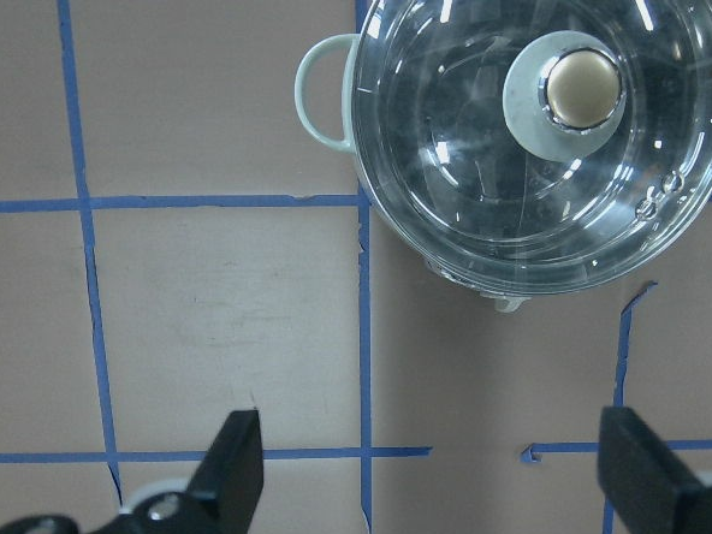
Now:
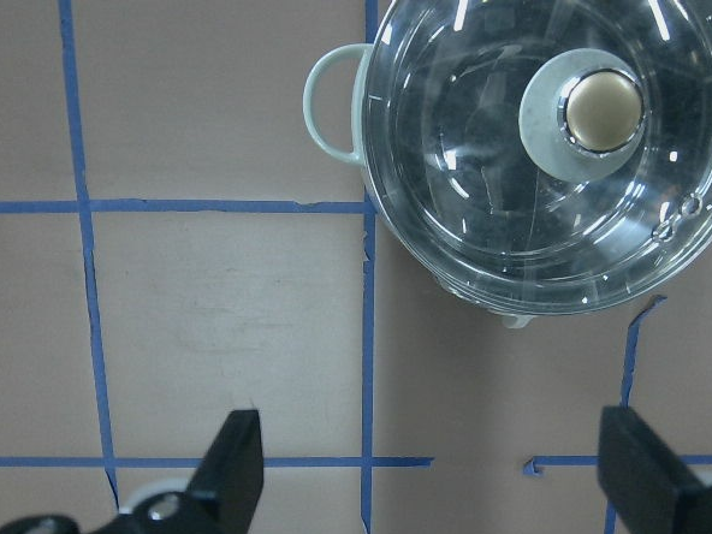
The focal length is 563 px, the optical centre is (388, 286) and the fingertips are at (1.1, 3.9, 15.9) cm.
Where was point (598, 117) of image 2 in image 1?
[578, 95]
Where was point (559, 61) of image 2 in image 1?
[540, 43]
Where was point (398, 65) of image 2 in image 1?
[386, 53]
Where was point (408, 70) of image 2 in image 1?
[398, 60]
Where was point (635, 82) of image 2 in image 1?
[614, 61]
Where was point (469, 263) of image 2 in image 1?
[461, 246]
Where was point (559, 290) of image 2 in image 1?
[550, 270]
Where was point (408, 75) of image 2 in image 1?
[398, 64]
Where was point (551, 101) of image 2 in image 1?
[532, 82]
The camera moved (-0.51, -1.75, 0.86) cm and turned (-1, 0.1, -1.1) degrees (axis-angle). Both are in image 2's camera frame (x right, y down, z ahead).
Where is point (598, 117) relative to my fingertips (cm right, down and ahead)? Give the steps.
Match in image 1: (578, 95)
Lens distortion: small
Corrected for the turn = (578, 95) rotated by (1, -0.1, 1.1) degrees = (582, 88)
Parallax in y = 88 − 117 = -29 px
Pixels from centre = 88 − 286 = -198 px
Depth = (focal length × move down − pixels from centre × move ahead) / parallax = (563 × (-1.75) − (-198) × 0.86) / (-29) = (-985.25 − (-170.28)) / (-29) = -814.97 / (-29) = 28.1 cm
Right of the camera = (x − centre x) × depth / focal length = (598 − 388) × 28.1 / 563 = 10.5 cm
Down from the camera = (y − centre y) × depth / focal length = (117 − 286) × 28.1 / 563 = -8.4 cm
From the fingertips = (right, down, depth) − fingertips = (10.5, -8.4, 28.1) − (1.1, 3.9, 15.9) = (9.4, -12.3, 12.2) cm
Between the fingers? no
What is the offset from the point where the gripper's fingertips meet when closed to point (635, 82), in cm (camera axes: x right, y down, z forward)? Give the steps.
Match in image 1: (614, 61)
Lens distortion: small
Corrected for the turn = (614, 61) rotated by (1, -0.1, 1.1) degrees = (619, 54)
Parallax in y = 54 − 82 = -28 px
Pixels from centre = 54 − 286 = -232 px
Depth = (focal length × move down − pixels from centre × move ahead) / parallax = (563 × (-1.75) − (-232) × 0.86) / (-28) = (-985.25 − (-199.52)) / (-28) = -785.73 / (-28) = 28.1 cm
Right of the camera = (x − centre x) × depth / focal length = (635 − 388) × 28.1 / 563 = 12.3 cm
Down from the camera = (y − centre y) × depth / focal length = (82 − 286) × 28.1 / 563 = -10.2 cm
From the fingertips = (right, down, depth) − fingertips = (12.3, -10.2, 28.1) − (1.1, 3.9, 15.9) = (11.2, -14.1, 12.2) cm
Between the fingers? no
